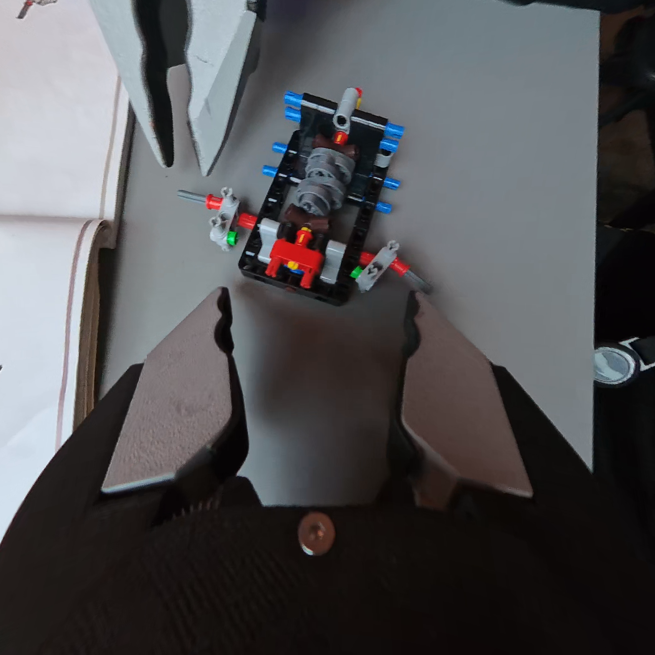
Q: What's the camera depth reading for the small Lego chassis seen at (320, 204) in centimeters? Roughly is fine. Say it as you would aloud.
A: fourteen centimetres
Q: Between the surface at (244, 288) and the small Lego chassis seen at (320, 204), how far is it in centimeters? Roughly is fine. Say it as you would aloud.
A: six centimetres
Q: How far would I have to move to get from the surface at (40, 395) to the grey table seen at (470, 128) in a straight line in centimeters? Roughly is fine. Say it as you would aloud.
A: twenty-six centimetres
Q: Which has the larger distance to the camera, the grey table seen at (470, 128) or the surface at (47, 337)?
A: the grey table seen at (470, 128)
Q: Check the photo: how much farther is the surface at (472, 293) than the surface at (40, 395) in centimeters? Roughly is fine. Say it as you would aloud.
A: four centimetres
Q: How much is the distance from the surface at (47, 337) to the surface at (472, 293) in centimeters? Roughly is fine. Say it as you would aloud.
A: twenty centimetres
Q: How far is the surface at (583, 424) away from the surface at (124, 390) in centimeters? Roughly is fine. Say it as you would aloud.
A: twenty centimetres
